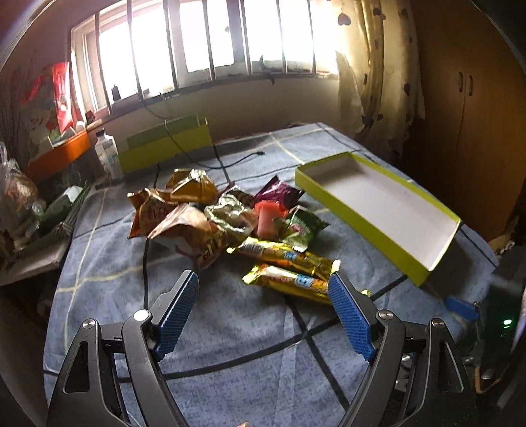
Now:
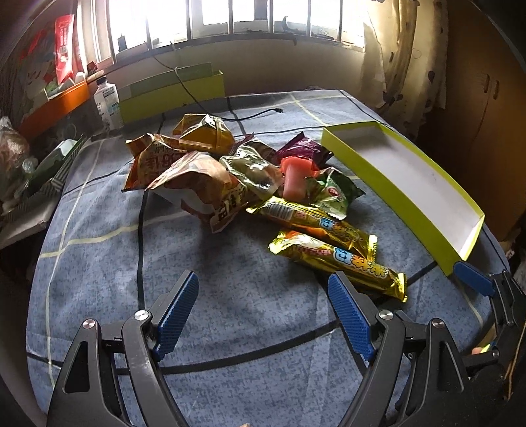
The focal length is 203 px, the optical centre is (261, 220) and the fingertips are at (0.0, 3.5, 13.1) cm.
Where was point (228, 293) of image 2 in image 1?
[214, 316]
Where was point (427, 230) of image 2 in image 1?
[392, 249]
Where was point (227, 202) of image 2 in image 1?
[210, 245]
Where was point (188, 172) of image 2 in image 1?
[177, 224]
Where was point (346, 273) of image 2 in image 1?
[308, 295]
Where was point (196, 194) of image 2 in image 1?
[185, 241]
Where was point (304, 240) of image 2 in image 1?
[273, 270]
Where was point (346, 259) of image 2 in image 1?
[306, 283]
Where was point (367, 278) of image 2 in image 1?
[326, 298]
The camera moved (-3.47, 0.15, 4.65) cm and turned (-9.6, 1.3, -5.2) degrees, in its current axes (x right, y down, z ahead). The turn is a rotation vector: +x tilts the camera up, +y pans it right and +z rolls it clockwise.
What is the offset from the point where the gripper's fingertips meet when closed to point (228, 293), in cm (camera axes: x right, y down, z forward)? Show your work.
In image 1: (214, 316)
Lens distortion: too large to triangulate
Depth ≈ 16.2 cm
Right of the camera ≈ -2.8 cm
Down from the camera ≈ 6.1 cm
From the fingertips = (right, down, depth) − fingertips = (-2.8, 6.1, 16.2) − (0.0, 3.5, 13.1) = (-2.8, 2.6, 3.1) cm
Between the fingers? no
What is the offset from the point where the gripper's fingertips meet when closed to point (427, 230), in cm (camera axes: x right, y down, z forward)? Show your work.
In image 1: (392, 249)
Lens distortion: too large to triangulate
Depth ≈ 17.3 cm
Right of the camera ≈ 19.0 cm
Down from the camera ≈ 1.1 cm
From the fingertips = (right, down, depth) − fingertips = (19.0, 1.1, 17.3) − (0.0, 3.5, 13.1) = (19.0, -2.4, 4.2) cm
Between the fingers? no
